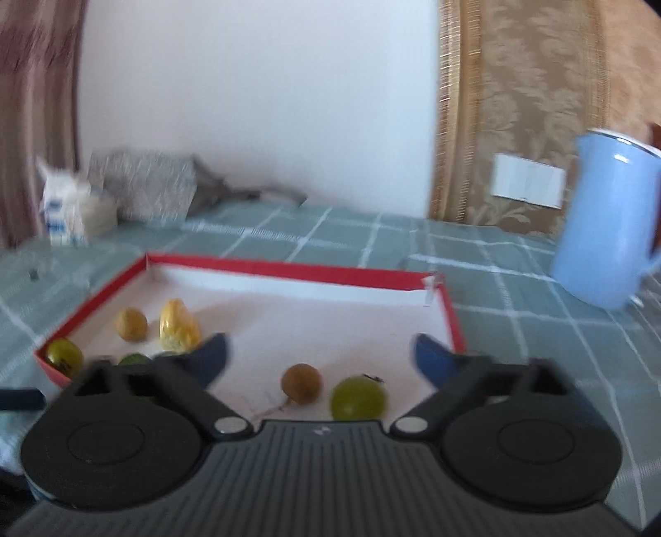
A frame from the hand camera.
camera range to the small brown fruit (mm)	188
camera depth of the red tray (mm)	307
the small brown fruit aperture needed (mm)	28
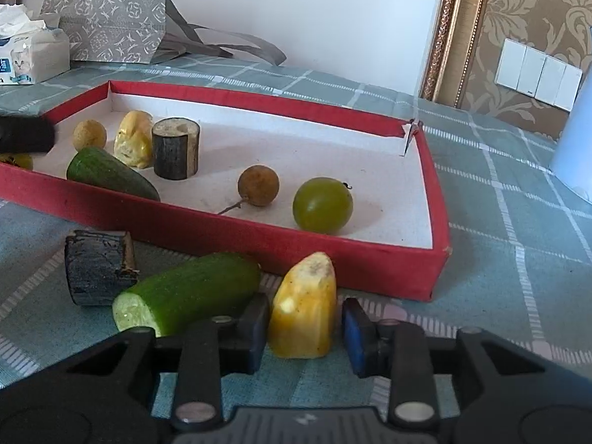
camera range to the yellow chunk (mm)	123
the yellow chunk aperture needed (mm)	23
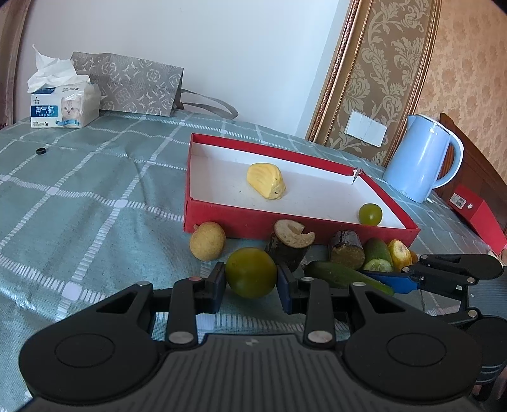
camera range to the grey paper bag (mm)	423
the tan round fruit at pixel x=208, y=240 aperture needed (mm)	27
